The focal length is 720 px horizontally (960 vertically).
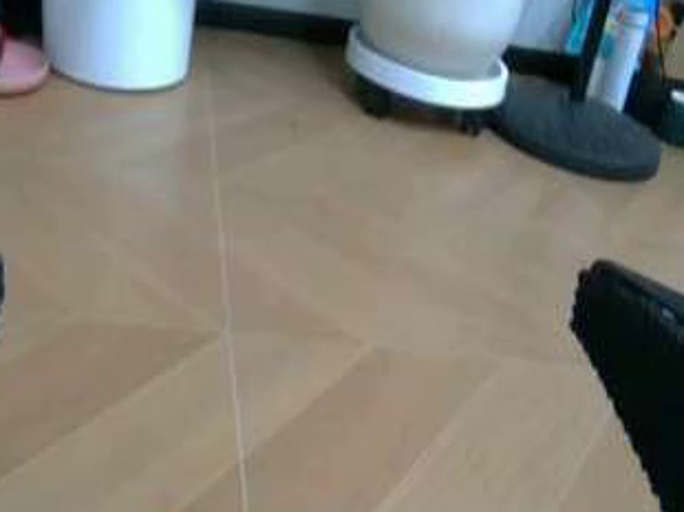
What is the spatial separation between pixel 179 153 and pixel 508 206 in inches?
26.48

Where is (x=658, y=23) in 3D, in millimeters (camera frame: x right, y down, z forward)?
(875, -489, 2183)

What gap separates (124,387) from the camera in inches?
33.61

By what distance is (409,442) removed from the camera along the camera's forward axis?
910 millimetres

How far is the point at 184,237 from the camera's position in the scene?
1.155 m

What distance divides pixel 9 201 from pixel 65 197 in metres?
0.091

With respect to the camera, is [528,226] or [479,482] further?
[528,226]

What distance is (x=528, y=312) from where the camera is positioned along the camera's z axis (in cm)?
122.4

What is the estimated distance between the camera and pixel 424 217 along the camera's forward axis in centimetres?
141.2

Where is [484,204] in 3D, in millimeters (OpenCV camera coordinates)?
(281, -77, 1520)

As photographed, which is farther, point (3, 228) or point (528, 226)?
point (528, 226)

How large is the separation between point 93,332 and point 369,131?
0.911 meters

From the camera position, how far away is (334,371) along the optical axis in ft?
3.223

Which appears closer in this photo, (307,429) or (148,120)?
(307,429)

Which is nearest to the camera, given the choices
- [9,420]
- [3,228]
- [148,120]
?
[9,420]

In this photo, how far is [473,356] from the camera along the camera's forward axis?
1.089 meters

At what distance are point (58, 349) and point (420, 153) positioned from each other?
0.984m

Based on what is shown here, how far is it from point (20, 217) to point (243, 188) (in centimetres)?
41.2

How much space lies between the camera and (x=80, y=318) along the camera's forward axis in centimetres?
93.1

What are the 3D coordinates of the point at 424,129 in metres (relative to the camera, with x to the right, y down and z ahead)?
(0.191, -0.228, 1.786)

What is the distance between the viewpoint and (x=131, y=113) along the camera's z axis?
1.483 metres

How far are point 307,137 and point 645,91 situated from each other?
107.2 centimetres

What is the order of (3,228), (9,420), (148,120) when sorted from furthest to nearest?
(148,120) → (3,228) → (9,420)
